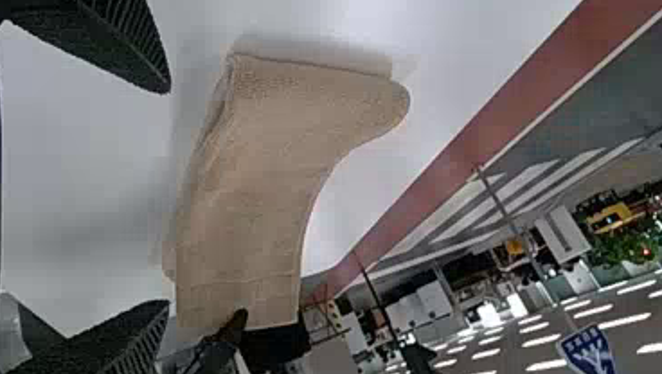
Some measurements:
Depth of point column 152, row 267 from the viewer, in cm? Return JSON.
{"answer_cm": 58.3}

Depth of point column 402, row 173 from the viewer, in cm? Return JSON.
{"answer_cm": 64.0}

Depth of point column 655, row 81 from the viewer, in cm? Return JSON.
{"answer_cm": 347.1}

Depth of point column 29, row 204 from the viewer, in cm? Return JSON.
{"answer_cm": 35.2}

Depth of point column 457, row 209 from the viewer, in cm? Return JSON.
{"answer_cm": 484.2}

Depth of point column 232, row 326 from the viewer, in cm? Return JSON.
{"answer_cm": 48.3}

